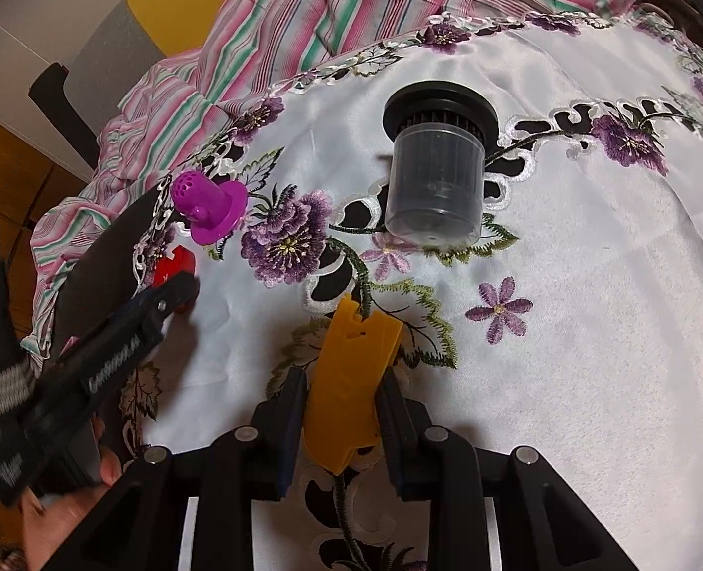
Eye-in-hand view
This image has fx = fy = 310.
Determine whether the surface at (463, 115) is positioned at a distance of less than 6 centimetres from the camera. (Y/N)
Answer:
N
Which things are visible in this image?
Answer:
Clear container with black lid, purple object, red object, orange-yellow piece, embroidered white cloth, striped fabric, black gripper, part of a hand
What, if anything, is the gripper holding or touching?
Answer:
The gripper is holding a flat orange-yellow object between its two black jaws.
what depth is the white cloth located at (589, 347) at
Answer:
That's 9.6 centimetres.
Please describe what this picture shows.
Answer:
The picture shows a black gripper over a table covered with a white, flower-embroidered cloth, on which several small objects are placed, with a striped fabric in the background.
